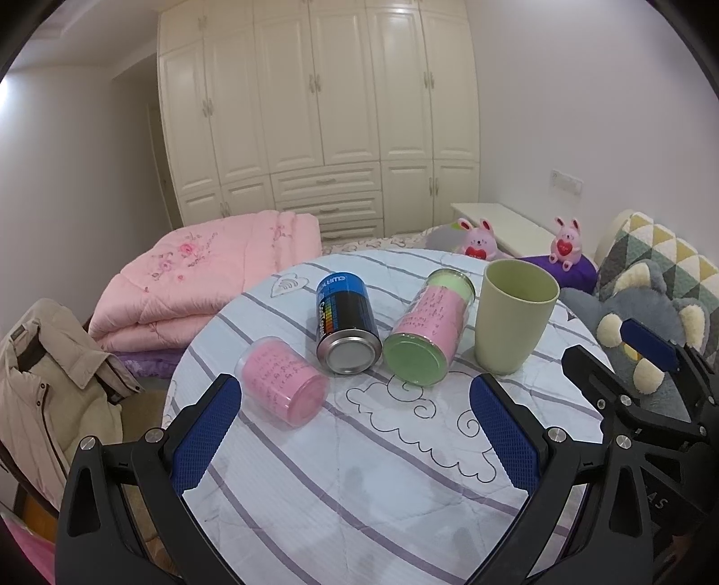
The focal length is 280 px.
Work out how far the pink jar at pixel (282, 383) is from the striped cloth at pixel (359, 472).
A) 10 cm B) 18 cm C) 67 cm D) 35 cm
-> A) 10 cm
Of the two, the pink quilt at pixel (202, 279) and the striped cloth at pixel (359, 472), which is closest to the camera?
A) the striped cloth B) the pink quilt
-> A) the striped cloth
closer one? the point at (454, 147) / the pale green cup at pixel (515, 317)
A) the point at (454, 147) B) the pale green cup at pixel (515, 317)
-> B) the pale green cup at pixel (515, 317)
